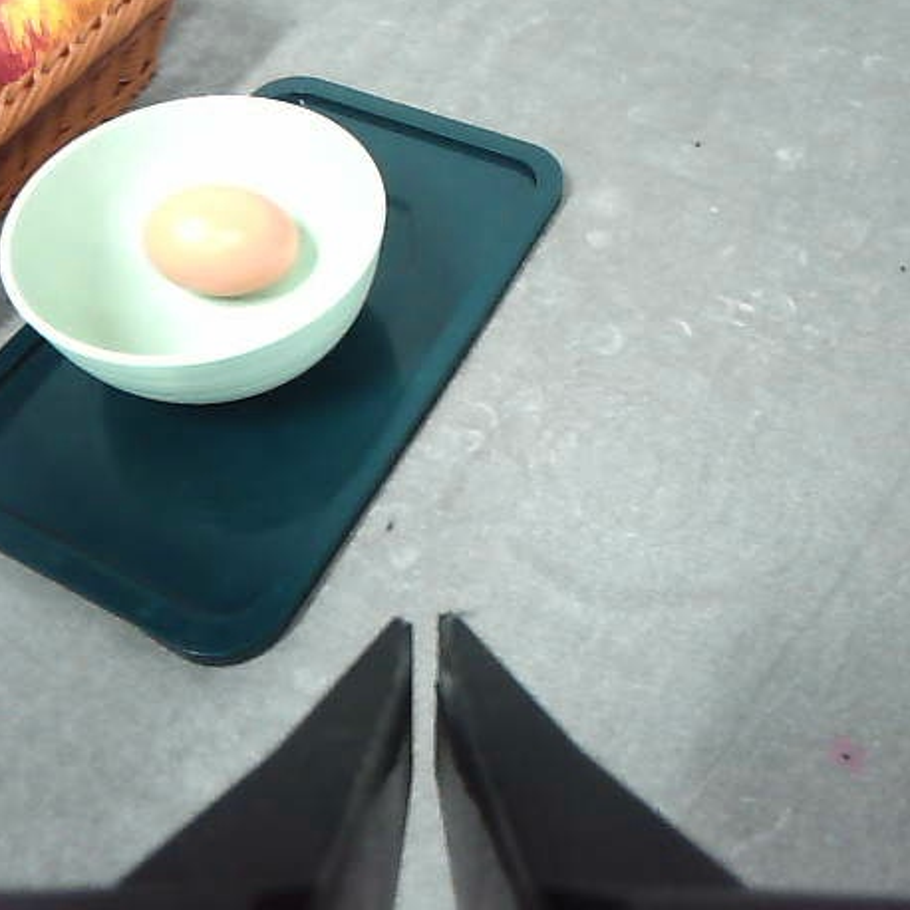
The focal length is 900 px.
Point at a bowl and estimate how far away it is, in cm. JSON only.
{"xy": [148, 334], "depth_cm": 34.8}
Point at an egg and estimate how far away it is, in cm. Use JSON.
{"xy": [217, 239], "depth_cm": 33.4}
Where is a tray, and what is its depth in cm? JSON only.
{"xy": [199, 521], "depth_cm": 31.4}
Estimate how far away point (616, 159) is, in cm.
41.4
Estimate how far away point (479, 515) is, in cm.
31.6
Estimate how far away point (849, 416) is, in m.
0.33
